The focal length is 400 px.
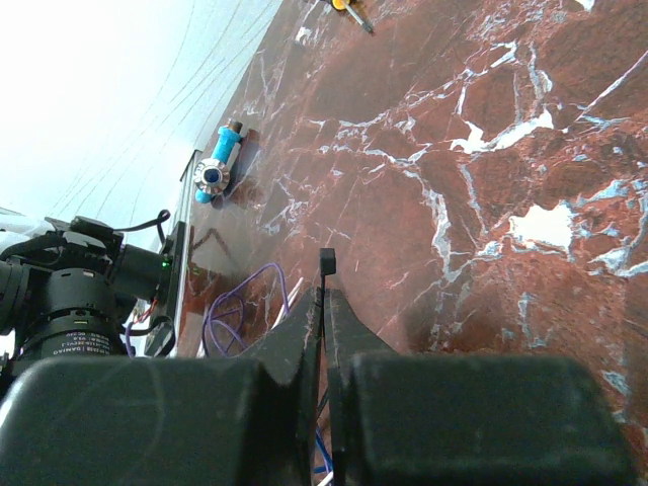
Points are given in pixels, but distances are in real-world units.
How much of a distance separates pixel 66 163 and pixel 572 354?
0.84 metres

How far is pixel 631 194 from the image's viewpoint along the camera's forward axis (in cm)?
10.0

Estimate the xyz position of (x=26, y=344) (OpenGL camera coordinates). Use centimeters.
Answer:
(-18.0, -5.9, -23.5)

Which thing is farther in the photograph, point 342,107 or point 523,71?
point 342,107

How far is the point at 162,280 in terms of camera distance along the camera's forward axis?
49.2 centimetres

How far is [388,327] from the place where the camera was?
0.515ft

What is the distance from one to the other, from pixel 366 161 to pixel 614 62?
11.8cm

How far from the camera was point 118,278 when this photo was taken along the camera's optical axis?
47.2cm

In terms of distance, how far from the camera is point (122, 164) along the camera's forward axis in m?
0.74

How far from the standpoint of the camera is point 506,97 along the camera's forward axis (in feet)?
0.48

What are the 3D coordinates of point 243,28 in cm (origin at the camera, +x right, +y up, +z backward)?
(-13.3, 34.7, -62.9)

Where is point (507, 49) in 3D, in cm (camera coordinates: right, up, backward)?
(7.1, 7.8, -15.5)

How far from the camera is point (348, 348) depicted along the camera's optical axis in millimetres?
86

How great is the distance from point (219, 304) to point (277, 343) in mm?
260

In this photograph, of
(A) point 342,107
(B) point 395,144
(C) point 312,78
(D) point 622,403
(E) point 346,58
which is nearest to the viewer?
(D) point 622,403

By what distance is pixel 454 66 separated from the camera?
180 mm

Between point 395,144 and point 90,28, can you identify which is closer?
point 395,144

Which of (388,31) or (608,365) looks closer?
(608,365)

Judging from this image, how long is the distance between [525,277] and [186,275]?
42.0cm

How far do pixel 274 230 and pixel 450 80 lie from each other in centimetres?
15.8

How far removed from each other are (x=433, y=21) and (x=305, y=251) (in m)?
0.14

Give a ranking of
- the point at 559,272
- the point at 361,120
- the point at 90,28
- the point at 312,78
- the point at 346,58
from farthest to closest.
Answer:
the point at 90,28
the point at 312,78
the point at 346,58
the point at 361,120
the point at 559,272

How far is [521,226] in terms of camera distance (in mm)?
123
